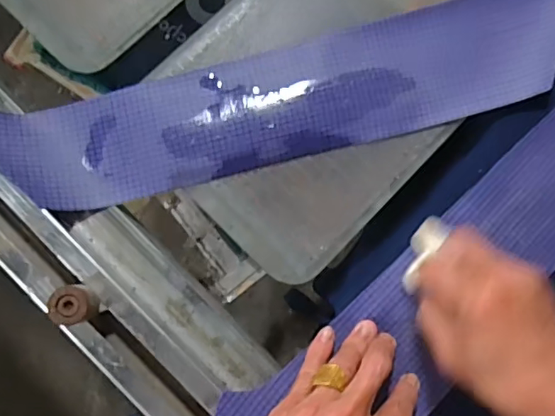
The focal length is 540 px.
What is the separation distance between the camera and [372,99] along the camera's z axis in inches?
15.99

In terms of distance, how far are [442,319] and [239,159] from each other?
0.588ft

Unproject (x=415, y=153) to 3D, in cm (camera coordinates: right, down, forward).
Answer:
(10.5, -4.2, 40.6)

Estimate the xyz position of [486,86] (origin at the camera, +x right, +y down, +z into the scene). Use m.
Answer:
(0.163, -0.094, 0.410)

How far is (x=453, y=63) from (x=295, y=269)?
0.203 metres

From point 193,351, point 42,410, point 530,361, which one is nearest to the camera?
point 530,361

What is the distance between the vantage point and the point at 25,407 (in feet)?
3.577

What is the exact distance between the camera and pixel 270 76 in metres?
0.407

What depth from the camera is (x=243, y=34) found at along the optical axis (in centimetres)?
41.0

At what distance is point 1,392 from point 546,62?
1114 mm

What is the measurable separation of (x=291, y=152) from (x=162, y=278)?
131 mm

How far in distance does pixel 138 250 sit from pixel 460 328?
0.730 ft

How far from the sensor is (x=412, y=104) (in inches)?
16.12

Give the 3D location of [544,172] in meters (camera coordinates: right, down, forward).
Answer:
(0.206, -0.027, 0.408)

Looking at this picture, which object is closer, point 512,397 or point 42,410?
point 512,397

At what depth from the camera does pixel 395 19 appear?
417 millimetres

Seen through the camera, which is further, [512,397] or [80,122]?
[80,122]

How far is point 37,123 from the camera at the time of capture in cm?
39.1

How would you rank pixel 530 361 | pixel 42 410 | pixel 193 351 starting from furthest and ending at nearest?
pixel 42 410, pixel 193 351, pixel 530 361

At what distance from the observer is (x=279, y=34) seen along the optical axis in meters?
0.413

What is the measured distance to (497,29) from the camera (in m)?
0.416

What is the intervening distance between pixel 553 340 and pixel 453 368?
2.34 inches

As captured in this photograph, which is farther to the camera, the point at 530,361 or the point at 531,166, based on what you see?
the point at 531,166
